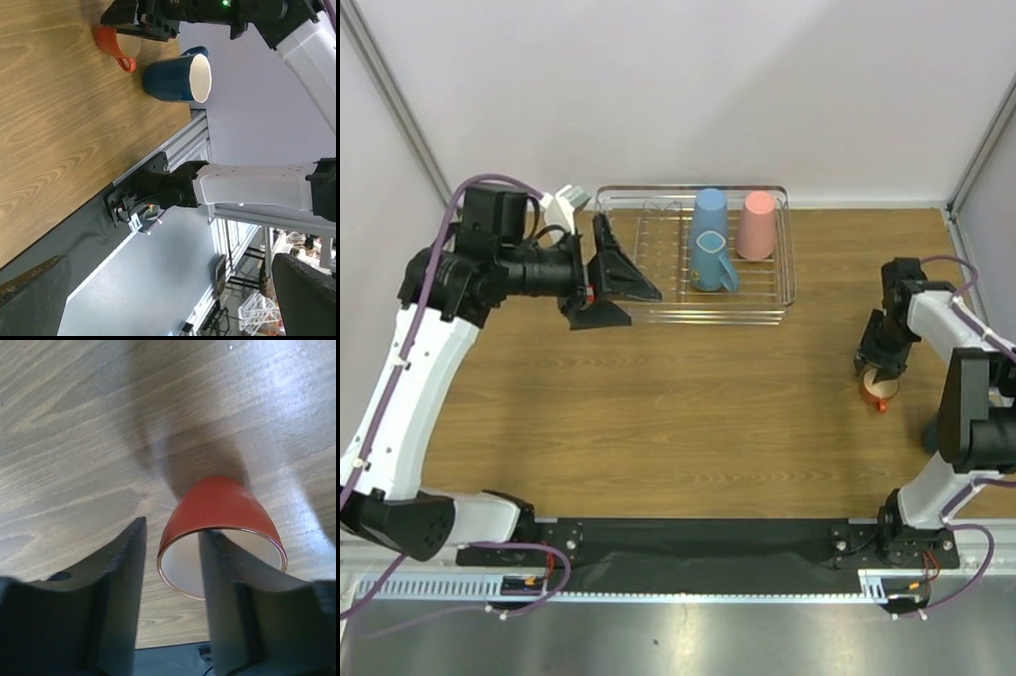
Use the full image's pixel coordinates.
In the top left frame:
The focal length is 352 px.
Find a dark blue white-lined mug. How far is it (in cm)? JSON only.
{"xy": [177, 77], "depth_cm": 62.0}
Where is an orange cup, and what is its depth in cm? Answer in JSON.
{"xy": [113, 43], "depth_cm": 53.9}
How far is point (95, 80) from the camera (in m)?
0.574
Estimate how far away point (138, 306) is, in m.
0.777
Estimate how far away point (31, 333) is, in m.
0.109
